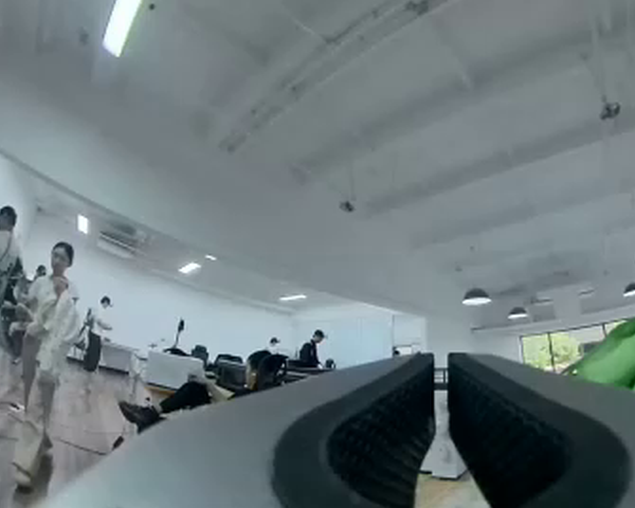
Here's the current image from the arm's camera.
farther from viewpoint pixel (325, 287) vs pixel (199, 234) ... pixel (325, 287)
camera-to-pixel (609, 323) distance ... 4.08 meters
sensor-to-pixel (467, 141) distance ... 2.96 meters
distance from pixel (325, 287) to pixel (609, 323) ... 6.18 meters
